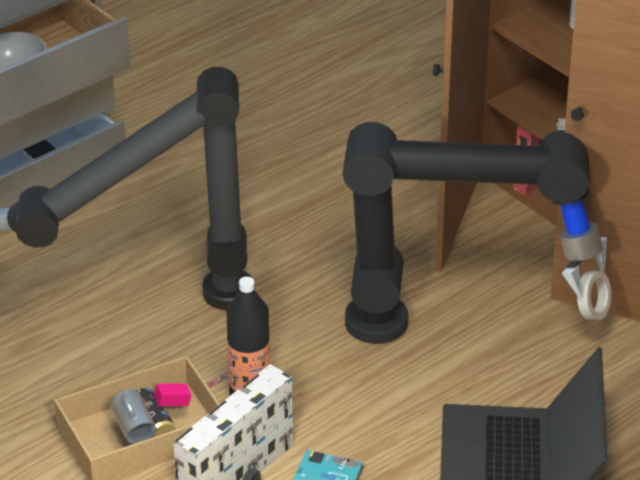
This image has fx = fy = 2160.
How much distance separates the camera from the spot at (456, 478)? I need it in feet. Round it.
Answer: 14
For this image, determine the depth of the block seen at (172, 394). I need it in feet. Round it.
Answer: 15
I want to know how far the mug seen at (133, 416) is from the camera. I need it in feet. Round it.
Answer: 14
If you measured from the camera, would the bottle seen at (247, 335) or the spot at (512, 137) be closer?
Answer: bottle seen at (247, 335)
Guess how far the spot at (582, 427) is from the lens. I need it in feet. Round it.
Answer: 14
Need the closer of the spot at (212, 331) and the spot at (374, 39) to the camera.
Answer: spot at (212, 331)
